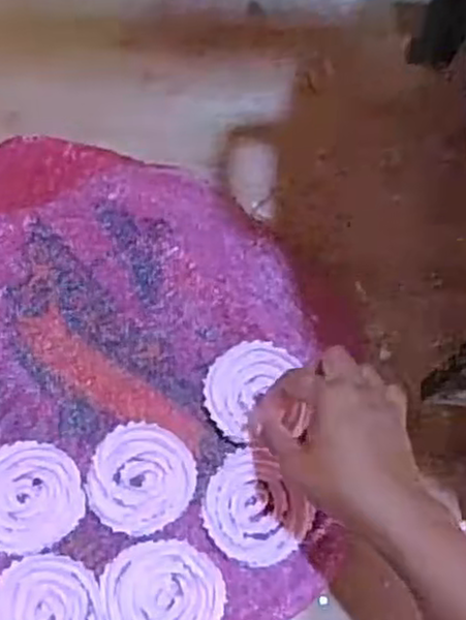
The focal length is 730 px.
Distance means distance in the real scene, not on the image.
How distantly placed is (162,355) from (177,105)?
0.226m

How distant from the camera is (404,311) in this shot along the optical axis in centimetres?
59.2

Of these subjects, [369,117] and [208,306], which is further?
[369,117]

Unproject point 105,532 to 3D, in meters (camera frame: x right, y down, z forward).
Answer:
(-0.086, 0.151, 0.476)

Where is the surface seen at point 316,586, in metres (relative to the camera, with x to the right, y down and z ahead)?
(0.060, 0.191, 0.492)

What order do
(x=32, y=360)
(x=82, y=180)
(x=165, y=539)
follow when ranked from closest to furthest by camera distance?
(x=165, y=539), (x=32, y=360), (x=82, y=180)

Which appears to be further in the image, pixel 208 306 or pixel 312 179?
pixel 312 179

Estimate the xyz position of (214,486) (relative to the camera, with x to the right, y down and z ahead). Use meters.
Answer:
(-0.012, 0.122, 0.501)

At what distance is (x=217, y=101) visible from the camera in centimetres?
66.1

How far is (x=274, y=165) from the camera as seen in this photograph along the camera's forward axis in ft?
2.106

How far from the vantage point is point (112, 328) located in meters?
0.549

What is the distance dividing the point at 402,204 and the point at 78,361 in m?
0.278

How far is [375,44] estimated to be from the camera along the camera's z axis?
67.9cm

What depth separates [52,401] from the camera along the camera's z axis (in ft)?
1.696

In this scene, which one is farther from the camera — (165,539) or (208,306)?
(208,306)

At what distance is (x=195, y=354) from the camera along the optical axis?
548mm

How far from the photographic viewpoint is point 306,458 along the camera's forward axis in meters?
0.450

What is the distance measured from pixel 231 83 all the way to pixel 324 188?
4.80 inches

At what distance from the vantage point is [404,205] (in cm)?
61.6

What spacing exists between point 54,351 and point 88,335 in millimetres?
29

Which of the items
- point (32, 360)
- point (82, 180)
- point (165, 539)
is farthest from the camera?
point (82, 180)

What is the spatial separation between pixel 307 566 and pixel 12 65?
1.559ft

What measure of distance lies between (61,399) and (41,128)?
242mm
